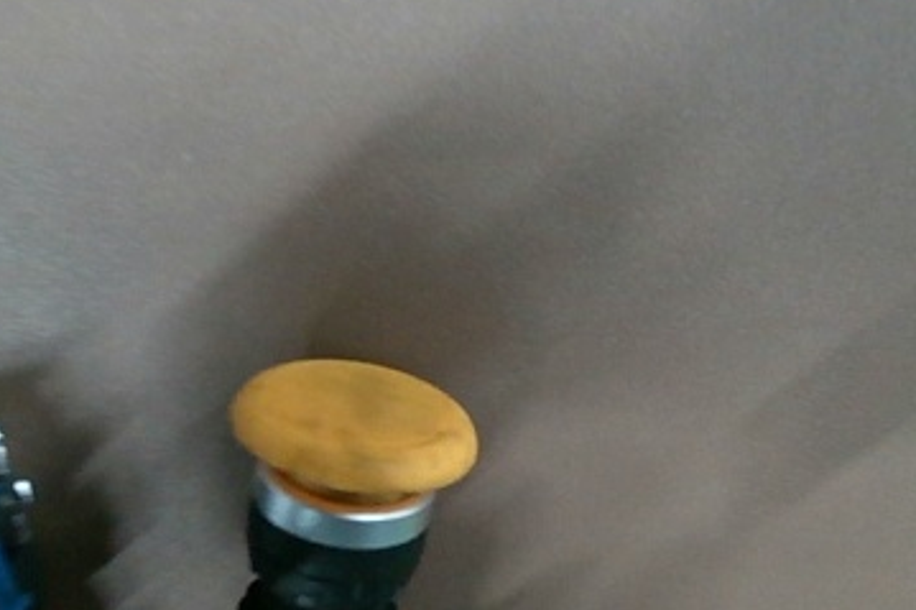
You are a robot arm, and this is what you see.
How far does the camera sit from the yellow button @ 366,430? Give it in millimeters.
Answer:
Roughly 149 millimeters from the viewpoint.
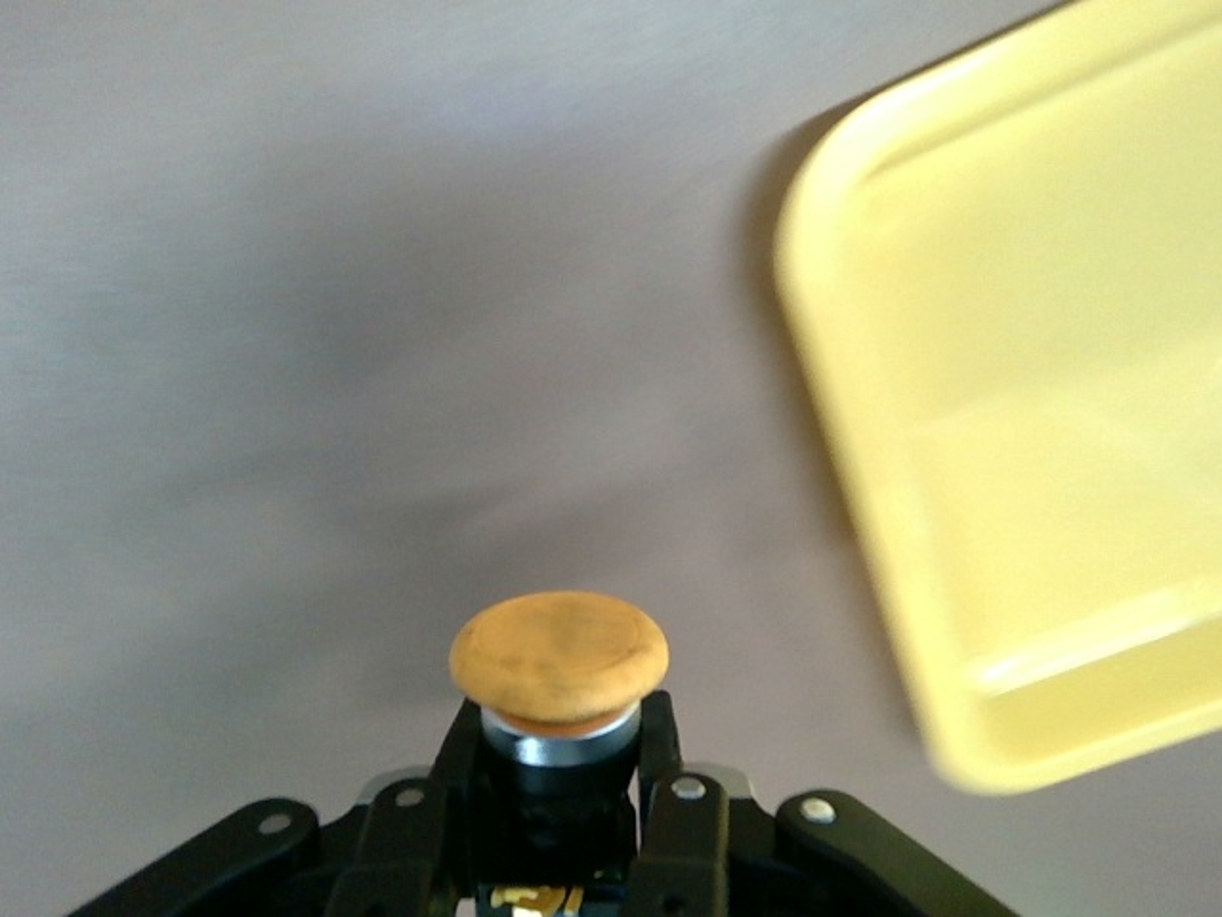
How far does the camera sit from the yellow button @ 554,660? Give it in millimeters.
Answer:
Roughly 124 millimeters from the viewpoint.
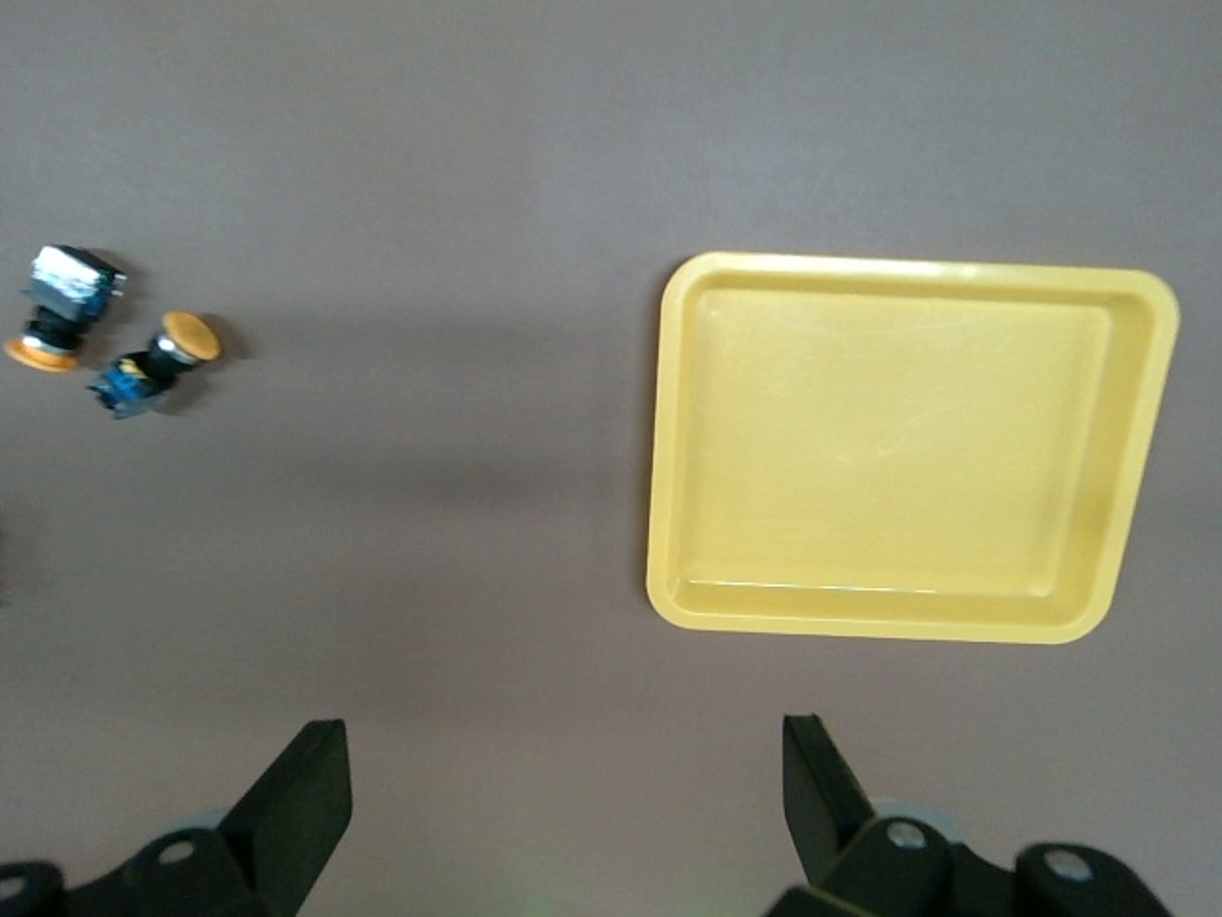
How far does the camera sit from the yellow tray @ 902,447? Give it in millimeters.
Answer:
Roughly 525 millimeters from the viewpoint.
